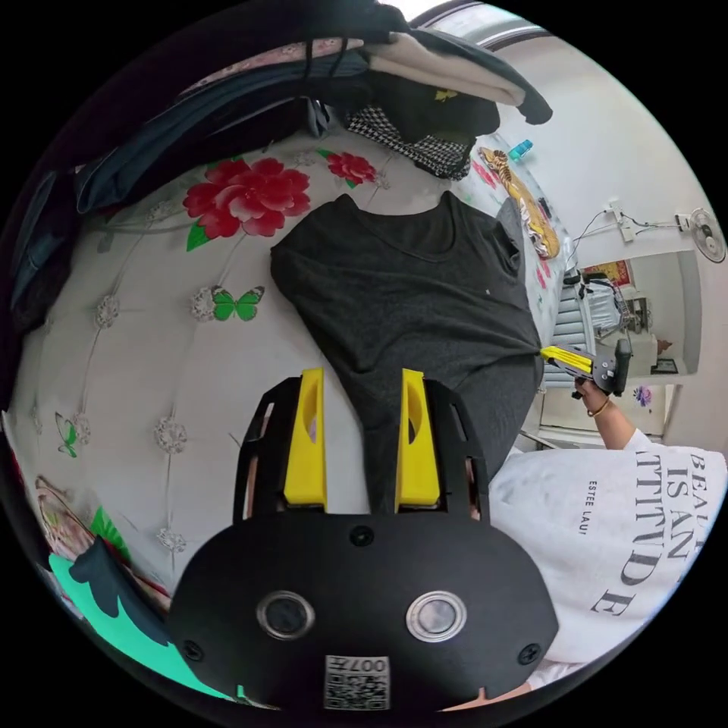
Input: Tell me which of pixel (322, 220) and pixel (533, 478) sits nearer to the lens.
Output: pixel (322, 220)
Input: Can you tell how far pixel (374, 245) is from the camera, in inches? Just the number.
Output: 8.6
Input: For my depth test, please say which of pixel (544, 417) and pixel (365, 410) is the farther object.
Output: pixel (544, 417)
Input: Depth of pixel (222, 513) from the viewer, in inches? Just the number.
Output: 5.4
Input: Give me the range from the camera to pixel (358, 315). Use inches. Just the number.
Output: 8.0
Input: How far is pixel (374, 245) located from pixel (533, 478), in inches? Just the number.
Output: 16.8
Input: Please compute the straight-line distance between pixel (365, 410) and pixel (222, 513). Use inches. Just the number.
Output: 6.6
